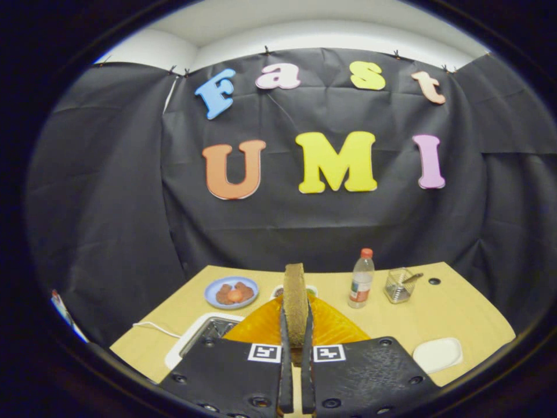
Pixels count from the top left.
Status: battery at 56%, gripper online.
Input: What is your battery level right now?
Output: It's at 56%.
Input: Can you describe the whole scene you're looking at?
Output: I see a light wooden table with a blue plate of reddish-brown food, a bottle with a red cap, a clear glass container and a white dish on it. My gripper reaches in from the bottom and appears to be holding a brownish, upright object. Behind the table, a black cloth backdrop carries colourful letters spelling 'Fast UMI'.
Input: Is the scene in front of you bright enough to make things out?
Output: Yes, the scene is lit well enough to see the objects clearly, though the edges of the view are dark.
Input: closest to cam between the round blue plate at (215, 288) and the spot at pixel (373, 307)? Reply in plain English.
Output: Closer: the spot at pixel (373, 307)
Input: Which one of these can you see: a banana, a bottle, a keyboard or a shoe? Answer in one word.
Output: Bottle
